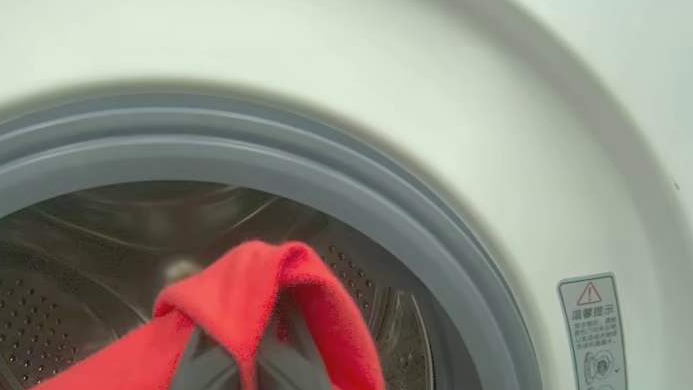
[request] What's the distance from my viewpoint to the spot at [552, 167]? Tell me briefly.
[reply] The camera is separated from the spot at [552, 167] by 0.214 metres.
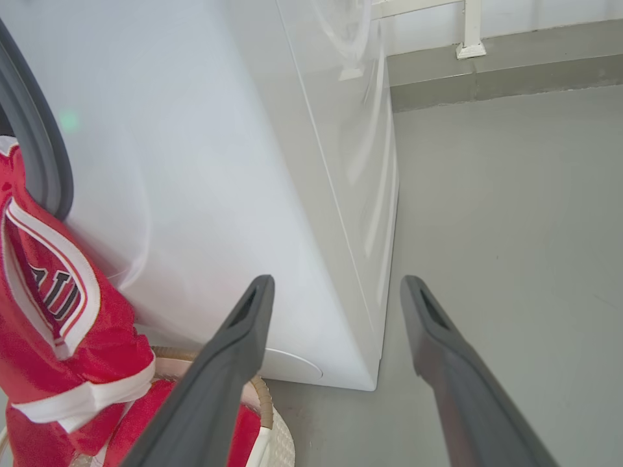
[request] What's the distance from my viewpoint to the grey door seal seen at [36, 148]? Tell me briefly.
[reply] The camera is separated from the grey door seal seen at [36, 148] by 0.212 metres.
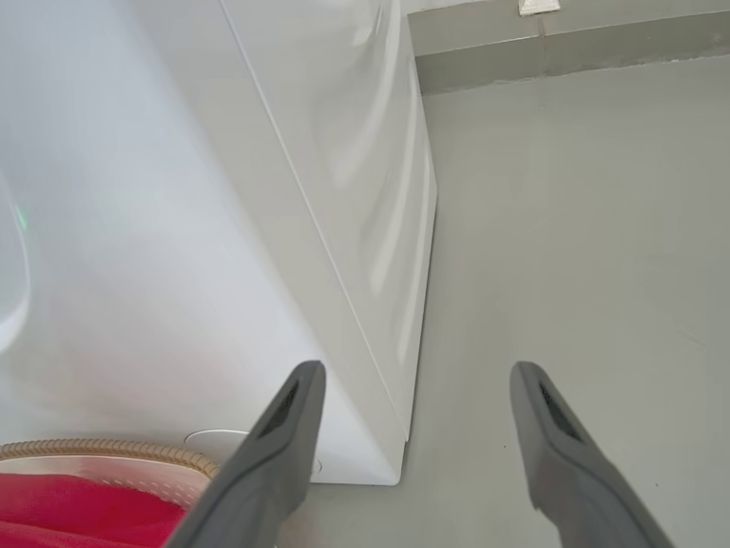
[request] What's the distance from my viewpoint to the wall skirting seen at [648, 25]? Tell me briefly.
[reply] The camera is separated from the wall skirting seen at [648, 25] by 0.743 metres.
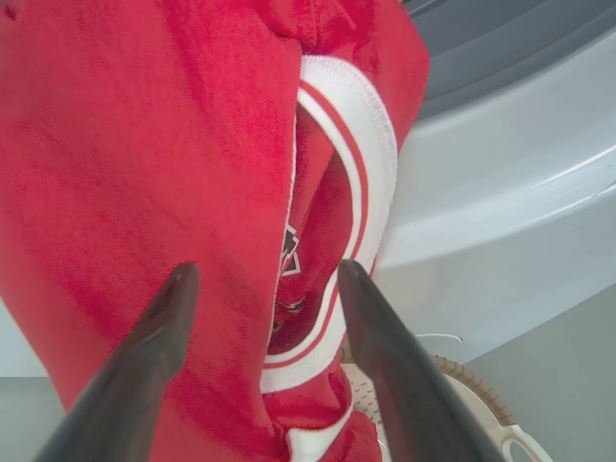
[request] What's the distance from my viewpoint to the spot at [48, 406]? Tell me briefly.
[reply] The camera is separated from the spot at [48, 406] by 0.324 metres.
